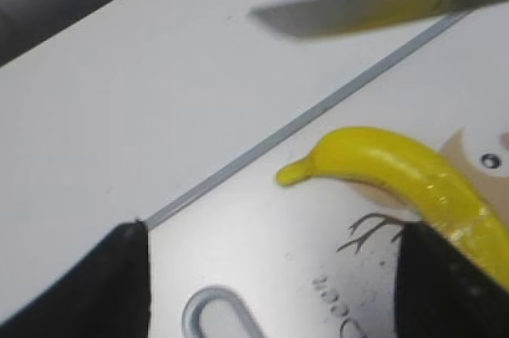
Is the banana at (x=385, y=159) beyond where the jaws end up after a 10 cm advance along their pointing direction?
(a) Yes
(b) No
a
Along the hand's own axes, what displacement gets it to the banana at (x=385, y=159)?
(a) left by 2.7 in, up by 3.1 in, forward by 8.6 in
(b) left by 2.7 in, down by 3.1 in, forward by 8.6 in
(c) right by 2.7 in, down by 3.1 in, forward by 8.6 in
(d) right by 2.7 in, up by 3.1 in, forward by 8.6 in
c
